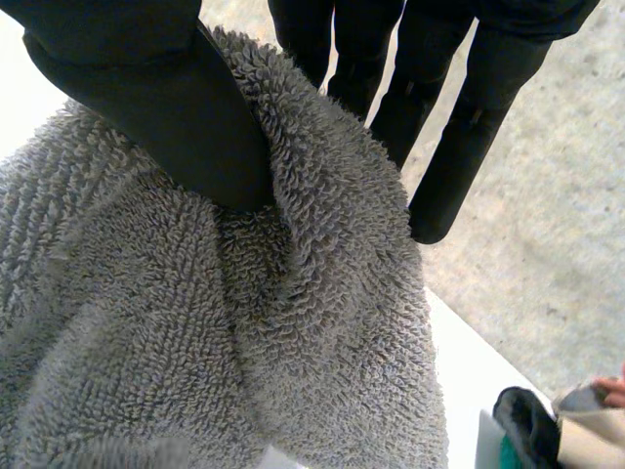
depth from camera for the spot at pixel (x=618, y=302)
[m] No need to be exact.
about 0.53m

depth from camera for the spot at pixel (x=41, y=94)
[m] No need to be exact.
about 0.42m

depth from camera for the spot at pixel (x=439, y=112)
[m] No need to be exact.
about 0.63m

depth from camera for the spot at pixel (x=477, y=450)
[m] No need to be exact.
about 0.37m

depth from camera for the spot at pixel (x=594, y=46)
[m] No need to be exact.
about 0.52m

